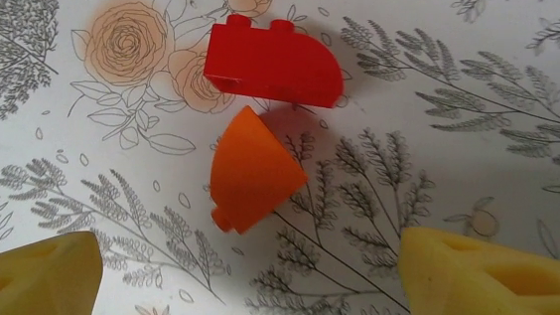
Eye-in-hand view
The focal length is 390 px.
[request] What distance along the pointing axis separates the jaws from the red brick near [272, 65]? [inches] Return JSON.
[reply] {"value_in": 2.1}
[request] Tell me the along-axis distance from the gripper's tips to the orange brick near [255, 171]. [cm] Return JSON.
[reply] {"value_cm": 3.5}
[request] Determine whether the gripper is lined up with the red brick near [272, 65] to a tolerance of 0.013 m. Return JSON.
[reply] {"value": false}
